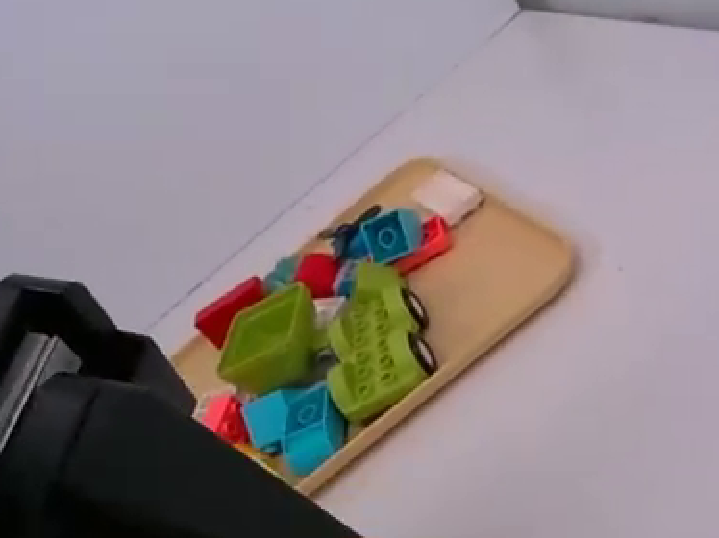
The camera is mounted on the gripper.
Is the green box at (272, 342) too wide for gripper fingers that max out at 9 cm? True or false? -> False
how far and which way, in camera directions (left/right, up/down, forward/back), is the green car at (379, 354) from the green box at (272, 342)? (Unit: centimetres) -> 7.1 cm to the right, 0.8 cm down and 5.1 cm back
